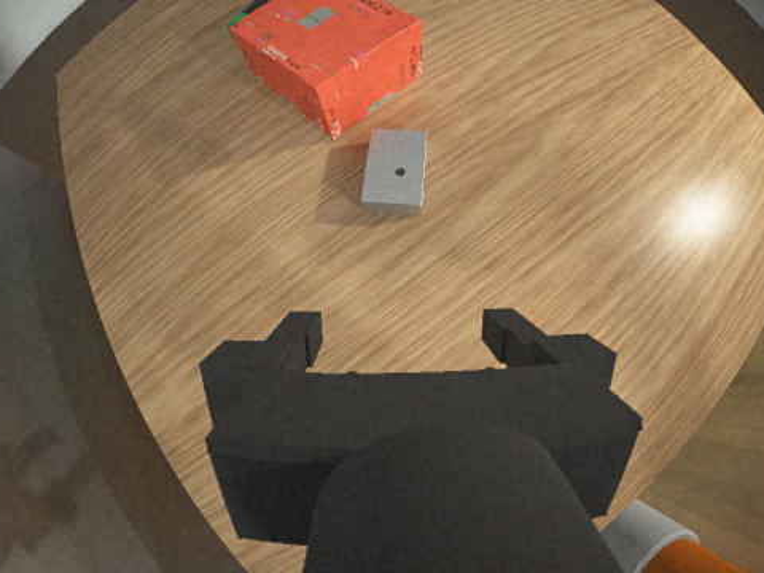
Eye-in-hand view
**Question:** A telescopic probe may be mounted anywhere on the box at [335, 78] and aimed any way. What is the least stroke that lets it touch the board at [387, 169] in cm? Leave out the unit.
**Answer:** 2.6

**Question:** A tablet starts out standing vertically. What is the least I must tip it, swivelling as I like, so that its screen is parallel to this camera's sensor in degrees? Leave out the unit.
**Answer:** 79

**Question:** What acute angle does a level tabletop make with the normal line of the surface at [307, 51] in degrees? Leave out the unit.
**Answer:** 90

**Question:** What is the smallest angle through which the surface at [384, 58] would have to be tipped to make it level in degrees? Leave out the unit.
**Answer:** 90

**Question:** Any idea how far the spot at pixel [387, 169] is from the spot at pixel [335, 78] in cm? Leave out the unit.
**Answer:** 8.2

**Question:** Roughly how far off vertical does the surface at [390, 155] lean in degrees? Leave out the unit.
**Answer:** 90

